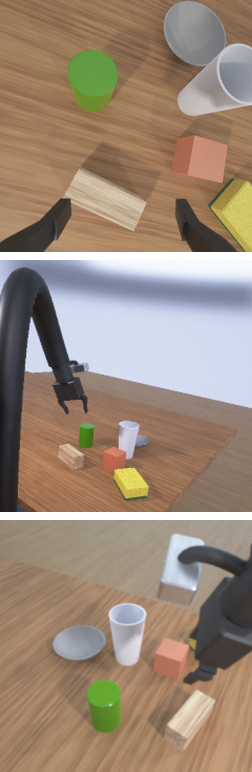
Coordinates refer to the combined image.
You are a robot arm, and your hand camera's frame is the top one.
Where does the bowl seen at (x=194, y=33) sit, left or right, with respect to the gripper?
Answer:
right
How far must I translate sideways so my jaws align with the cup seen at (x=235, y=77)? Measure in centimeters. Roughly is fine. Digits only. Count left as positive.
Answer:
-13
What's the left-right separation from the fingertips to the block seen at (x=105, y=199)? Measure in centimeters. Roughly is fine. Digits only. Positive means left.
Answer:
3
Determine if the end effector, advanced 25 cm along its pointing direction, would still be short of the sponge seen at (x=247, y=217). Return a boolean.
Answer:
false
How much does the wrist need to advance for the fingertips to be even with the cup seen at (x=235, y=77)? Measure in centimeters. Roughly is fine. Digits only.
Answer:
16
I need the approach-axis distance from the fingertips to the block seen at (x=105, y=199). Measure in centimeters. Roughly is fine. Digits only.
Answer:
10
